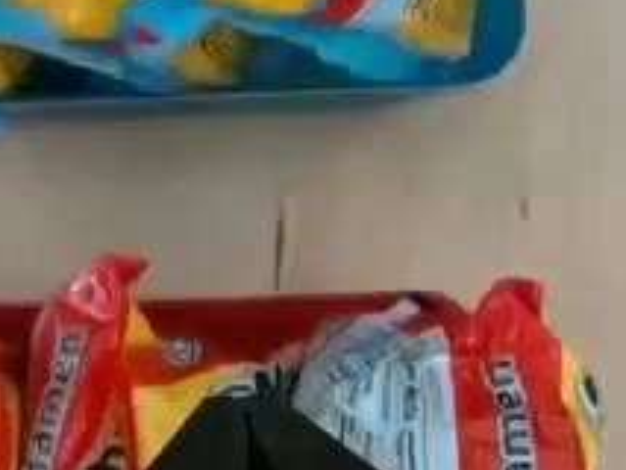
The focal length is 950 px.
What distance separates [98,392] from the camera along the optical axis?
21.7 cm

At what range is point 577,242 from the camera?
35.8 centimetres

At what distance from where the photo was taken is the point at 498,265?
35.1cm

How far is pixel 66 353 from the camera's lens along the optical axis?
219 mm

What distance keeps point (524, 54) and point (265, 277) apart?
0.12 metres

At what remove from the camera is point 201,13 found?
0.22m

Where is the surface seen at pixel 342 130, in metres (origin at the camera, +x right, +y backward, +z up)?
(0.008, -0.342, 0.036)

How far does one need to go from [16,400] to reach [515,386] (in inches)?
4.48

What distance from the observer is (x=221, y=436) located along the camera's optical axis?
0.09 meters

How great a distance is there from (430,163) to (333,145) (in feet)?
0.12

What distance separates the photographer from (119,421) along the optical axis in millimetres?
217

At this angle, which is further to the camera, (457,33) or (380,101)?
(380,101)

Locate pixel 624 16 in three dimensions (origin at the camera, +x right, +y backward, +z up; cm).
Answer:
(10.9, -36.8, 7.8)

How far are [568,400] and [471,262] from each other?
13.1 cm

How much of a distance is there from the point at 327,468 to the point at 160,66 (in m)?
0.18

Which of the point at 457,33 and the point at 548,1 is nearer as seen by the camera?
the point at 457,33

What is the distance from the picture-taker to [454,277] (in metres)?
0.35

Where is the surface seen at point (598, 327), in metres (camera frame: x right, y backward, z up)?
(0.098, -0.358, -0.033)

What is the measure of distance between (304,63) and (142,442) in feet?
0.39

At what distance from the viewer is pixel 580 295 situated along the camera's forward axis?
1.171 feet
